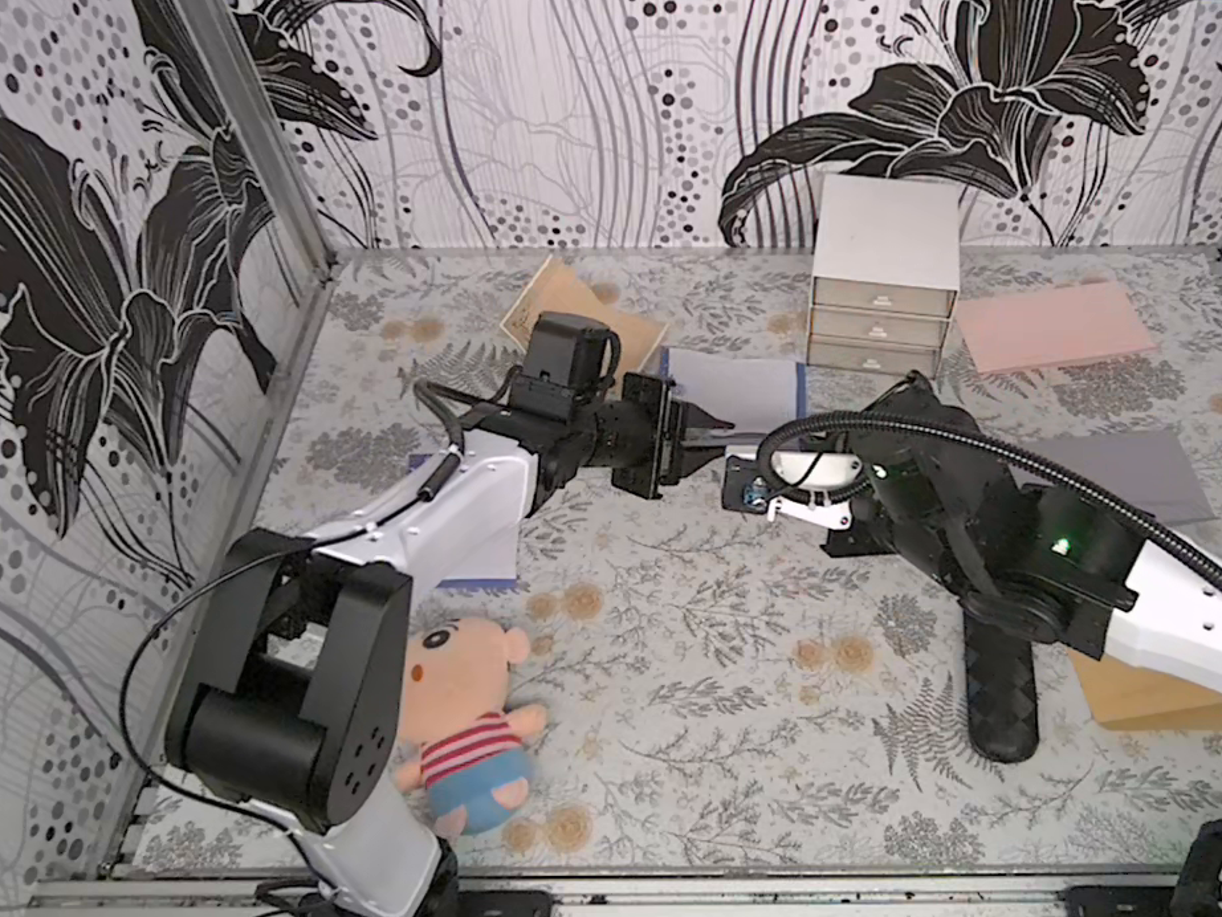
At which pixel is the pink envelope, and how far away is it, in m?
(1056, 323), 1.161 m
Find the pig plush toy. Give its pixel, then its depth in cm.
(468, 767), 78.2 cm
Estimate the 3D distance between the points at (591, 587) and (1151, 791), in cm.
52.8
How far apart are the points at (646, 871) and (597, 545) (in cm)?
30.0
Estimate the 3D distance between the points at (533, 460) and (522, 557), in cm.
34.9
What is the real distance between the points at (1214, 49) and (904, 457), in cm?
78.1
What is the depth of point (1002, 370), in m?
1.12
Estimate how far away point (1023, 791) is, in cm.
82.6
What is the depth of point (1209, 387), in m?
1.10
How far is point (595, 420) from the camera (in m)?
0.77
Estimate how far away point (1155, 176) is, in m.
1.19
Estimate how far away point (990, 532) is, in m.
0.55
